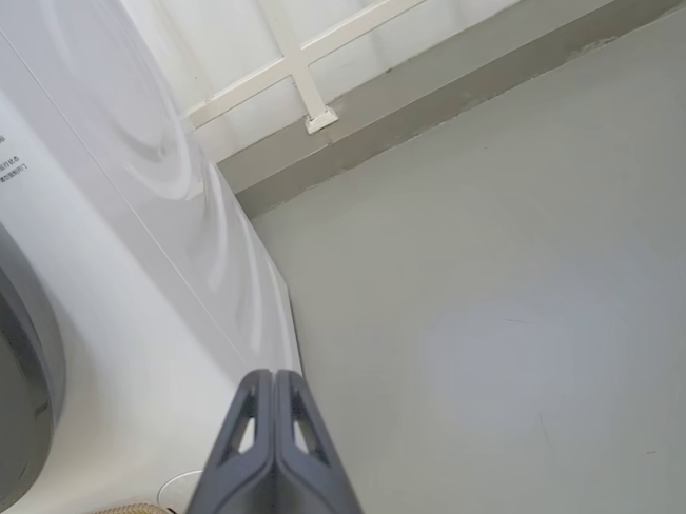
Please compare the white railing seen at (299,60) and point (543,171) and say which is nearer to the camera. Point (543,171).
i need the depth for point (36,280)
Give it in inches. 13.0 in.
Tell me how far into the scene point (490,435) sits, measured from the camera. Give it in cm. 52.6 cm.
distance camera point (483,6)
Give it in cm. 117.5 cm.
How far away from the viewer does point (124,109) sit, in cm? 44.2 cm.
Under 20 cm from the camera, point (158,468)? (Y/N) N.
